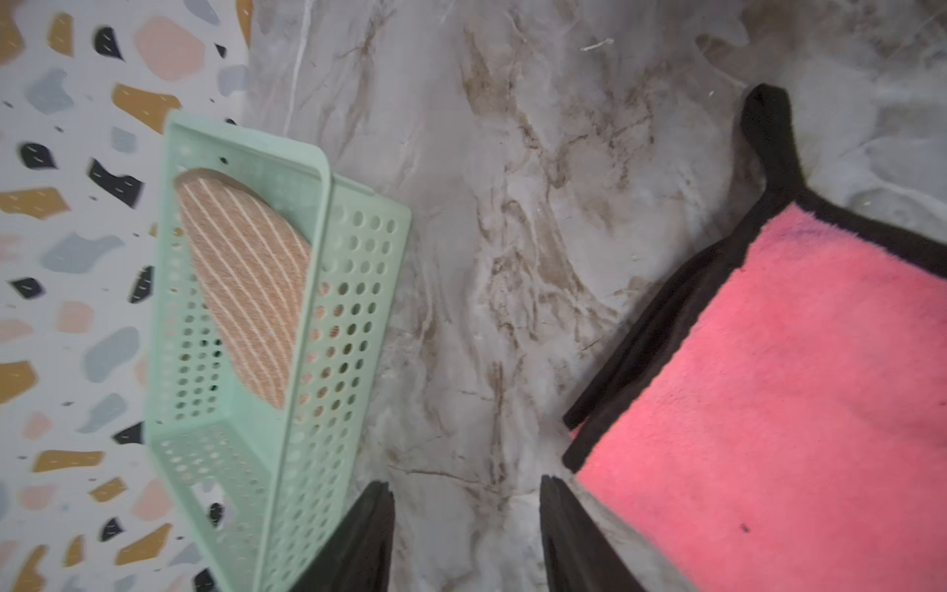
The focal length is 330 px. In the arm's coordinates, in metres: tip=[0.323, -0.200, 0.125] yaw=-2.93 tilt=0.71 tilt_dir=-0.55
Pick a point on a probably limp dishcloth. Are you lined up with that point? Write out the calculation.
Probably limp dishcloth: pixel (794, 384)
Where the gripper would land if lowered vertically: (575, 394)
Gap right in the picture ≈ 0.093 m
Gap up in the picture ≈ 0.018 m
Picture right, in the arm's axes = (cos(yaw), sin(yaw)) = (cos(-2.93), sin(-2.93)) = (-0.978, -0.210)
Picture up, in the arm's axes = (-sin(yaw), cos(yaw)) = (0.210, -0.978)
Move = gap right × picture right + gap up × picture up = 0.093 × (-0.978, -0.210) + 0.018 × (0.210, -0.978) = (-0.087, -0.037) m
New position = tip + move = (0.323, -0.200) + (-0.087, -0.037) = (0.236, -0.237) m
Length of the move = √((-0.087)² + (-0.037)²) = 0.095 m
Lined up (within 0.02 m)? 0.095 ≥ 0.02, so no
